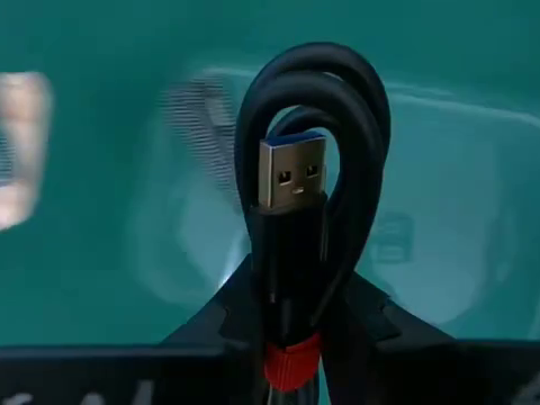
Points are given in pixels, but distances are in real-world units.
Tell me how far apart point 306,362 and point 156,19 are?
0.688 ft

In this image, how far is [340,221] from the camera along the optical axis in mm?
85

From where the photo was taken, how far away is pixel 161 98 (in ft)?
0.710

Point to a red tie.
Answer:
[291,362]

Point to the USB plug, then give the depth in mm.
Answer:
[287, 186], 79 mm

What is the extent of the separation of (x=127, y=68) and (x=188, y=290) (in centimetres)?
14.0

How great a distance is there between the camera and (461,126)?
0.196m

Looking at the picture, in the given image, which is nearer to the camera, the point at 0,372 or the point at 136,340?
the point at 0,372

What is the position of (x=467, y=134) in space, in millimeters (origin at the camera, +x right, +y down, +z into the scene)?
(104, -36, 196)

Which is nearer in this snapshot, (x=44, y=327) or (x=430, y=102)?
(x=430, y=102)

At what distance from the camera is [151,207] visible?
21.9 cm

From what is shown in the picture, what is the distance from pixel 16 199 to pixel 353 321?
0.245 metres

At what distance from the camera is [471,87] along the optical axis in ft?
0.643

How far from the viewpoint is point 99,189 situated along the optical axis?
22.4 cm

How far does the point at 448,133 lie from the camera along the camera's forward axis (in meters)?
0.197

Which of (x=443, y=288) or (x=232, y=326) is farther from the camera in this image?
(x=443, y=288)

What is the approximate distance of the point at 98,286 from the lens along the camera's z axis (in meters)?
0.226

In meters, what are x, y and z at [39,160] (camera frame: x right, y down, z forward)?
(-0.149, -0.027, 0.229)

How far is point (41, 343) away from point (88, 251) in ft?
0.228
